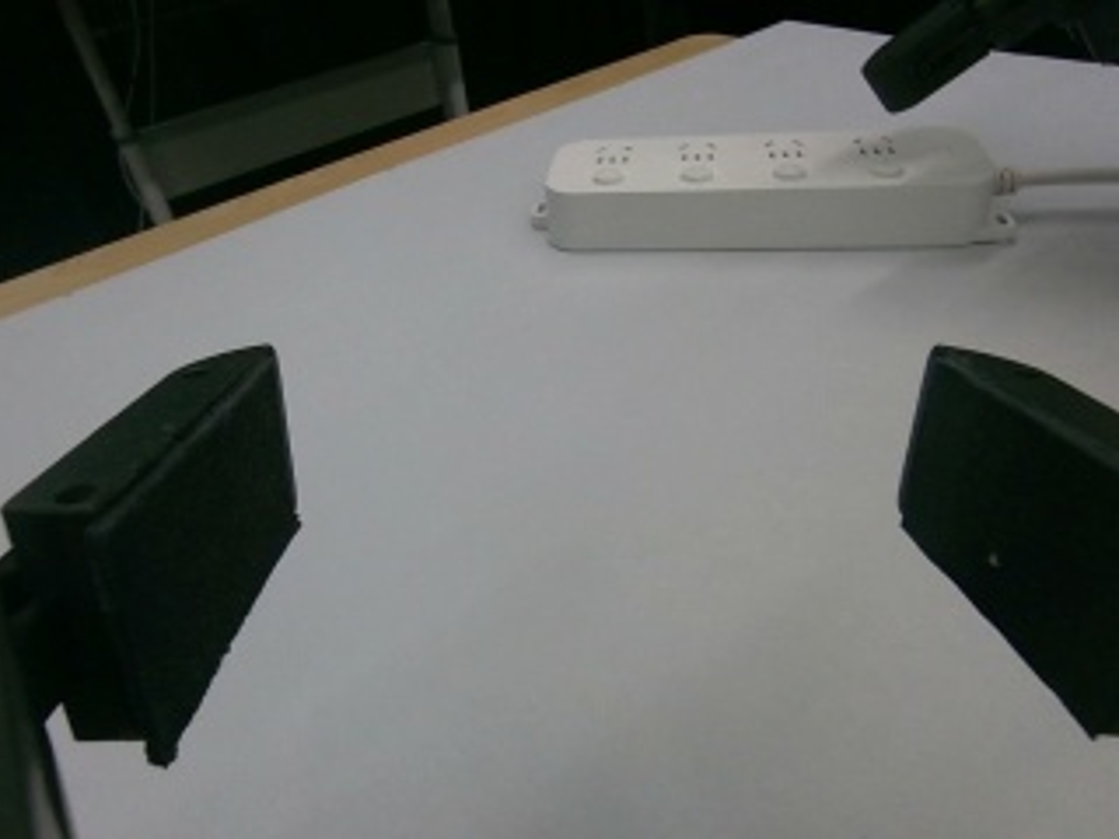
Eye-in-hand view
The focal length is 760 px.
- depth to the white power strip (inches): 13.2
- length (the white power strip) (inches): 7.8
